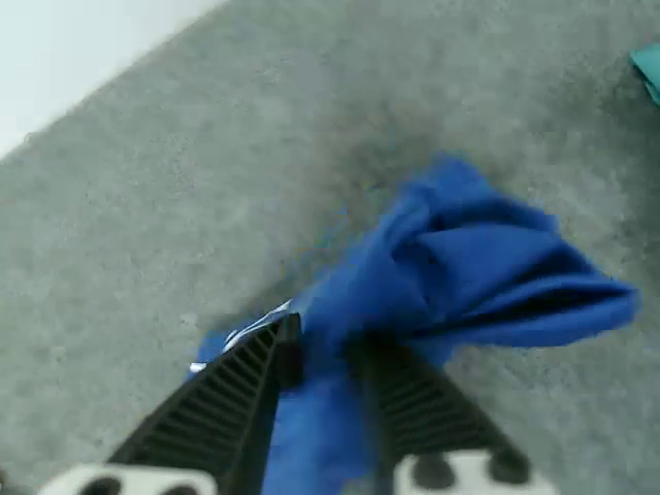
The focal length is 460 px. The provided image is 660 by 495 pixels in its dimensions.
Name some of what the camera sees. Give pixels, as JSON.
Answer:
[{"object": "blue cloth", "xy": [464, 268]}]

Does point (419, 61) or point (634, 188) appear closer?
point (634, 188)

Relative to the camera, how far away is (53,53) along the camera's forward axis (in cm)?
34.4

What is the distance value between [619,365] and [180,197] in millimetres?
314

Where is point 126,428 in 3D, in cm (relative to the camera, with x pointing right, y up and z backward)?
(-13.4, -11.9, -31.1)

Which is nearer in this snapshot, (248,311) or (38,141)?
(248,311)

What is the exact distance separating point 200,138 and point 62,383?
201mm

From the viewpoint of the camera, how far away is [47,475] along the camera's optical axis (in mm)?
309

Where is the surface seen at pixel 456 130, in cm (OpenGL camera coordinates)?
(9.2, 8.5, -33.5)

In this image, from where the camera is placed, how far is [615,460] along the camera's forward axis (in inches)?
10.70

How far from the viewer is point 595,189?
0.31 metres

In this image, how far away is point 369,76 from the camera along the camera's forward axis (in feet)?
1.17

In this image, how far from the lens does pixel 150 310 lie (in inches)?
12.94

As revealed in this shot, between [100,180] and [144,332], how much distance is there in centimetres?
12.6

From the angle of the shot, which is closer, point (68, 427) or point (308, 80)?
point (68, 427)

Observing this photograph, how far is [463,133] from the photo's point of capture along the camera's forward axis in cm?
33.4

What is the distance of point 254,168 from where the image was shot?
1.140 ft

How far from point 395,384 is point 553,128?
289mm
